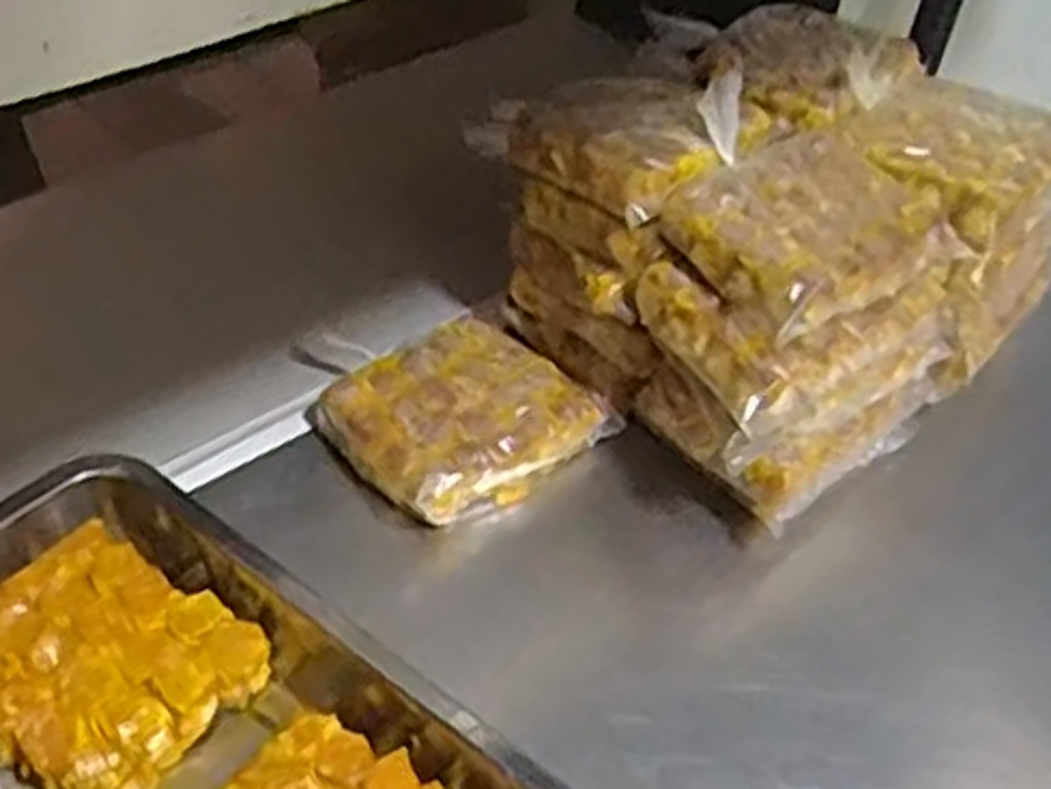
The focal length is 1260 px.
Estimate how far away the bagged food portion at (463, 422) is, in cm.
78.9
